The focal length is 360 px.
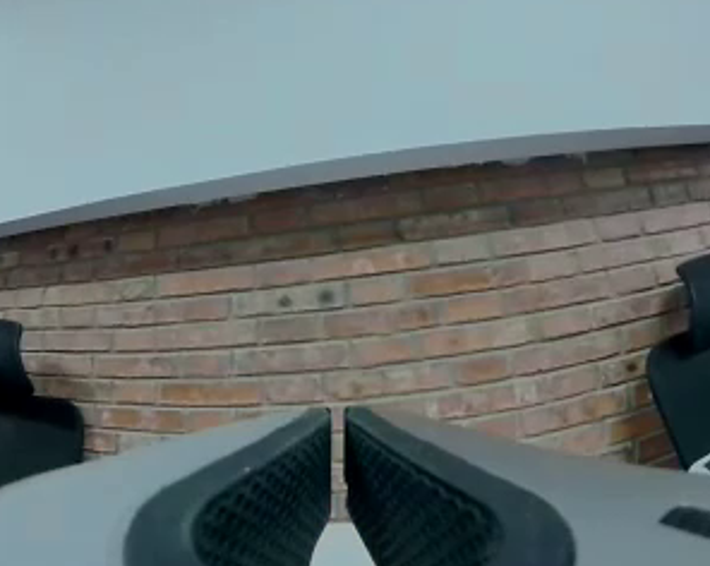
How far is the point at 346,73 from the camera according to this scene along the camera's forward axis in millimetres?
649

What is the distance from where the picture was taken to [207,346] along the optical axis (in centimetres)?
73.4

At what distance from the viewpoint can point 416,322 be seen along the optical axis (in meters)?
0.713

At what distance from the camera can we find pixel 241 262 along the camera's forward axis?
2.478 ft

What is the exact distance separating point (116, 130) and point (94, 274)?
36.1 centimetres

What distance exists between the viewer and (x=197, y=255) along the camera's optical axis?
2.511 ft

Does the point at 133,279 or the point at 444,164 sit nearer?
the point at 444,164

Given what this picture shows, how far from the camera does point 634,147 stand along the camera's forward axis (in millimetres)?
730

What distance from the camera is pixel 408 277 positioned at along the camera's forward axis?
72.7 cm

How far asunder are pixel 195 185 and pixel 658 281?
1006 mm

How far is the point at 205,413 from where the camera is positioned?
71.3 cm

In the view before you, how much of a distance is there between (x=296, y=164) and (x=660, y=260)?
81.9 cm

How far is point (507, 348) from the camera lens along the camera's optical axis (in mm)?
692

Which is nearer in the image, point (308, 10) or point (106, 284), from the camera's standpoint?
point (308, 10)

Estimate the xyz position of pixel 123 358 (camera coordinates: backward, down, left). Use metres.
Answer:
(-0.742, 0.187, 0.526)

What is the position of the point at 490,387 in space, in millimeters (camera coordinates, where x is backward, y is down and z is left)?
(-683, 206, -262)

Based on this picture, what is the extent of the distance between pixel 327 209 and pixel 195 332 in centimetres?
39.0

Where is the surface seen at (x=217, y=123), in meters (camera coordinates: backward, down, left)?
(-0.652, -0.319, 0.279)

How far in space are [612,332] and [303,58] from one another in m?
0.865

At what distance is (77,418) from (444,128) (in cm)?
103.0

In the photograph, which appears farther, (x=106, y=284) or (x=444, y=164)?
(x=106, y=284)
